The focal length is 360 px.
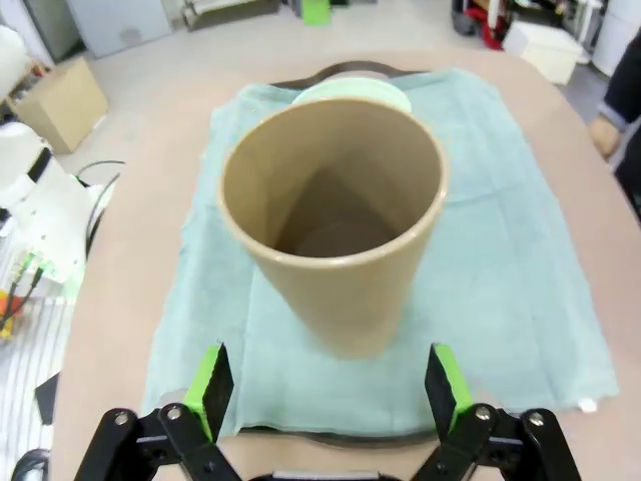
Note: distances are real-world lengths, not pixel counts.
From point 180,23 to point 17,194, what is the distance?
3695 millimetres

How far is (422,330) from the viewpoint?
0.26m

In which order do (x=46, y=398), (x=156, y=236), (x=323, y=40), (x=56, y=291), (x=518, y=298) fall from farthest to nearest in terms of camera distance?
(x=323, y=40) > (x=56, y=291) > (x=46, y=398) > (x=156, y=236) > (x=518, y=298)

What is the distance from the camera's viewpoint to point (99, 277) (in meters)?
0.33

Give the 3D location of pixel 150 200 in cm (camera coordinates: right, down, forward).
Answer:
(-19.6, -5.4, 37.4)

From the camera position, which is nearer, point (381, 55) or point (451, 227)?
point (451, 227)

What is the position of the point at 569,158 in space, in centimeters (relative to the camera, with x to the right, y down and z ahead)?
(27.4, -10.2, 33.6)

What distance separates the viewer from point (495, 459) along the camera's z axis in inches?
3.34

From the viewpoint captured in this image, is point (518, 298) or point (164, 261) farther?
point (164, 261)

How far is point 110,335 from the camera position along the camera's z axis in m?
0.29

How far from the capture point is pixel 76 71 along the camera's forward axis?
1.85m

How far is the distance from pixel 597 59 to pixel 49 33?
19.608ft

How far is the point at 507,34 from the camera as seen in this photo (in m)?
1.91

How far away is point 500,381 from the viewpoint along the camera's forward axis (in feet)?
0.74

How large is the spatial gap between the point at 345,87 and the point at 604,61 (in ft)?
9.44

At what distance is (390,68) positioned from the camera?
1.337ft

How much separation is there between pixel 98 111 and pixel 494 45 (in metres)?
2.90
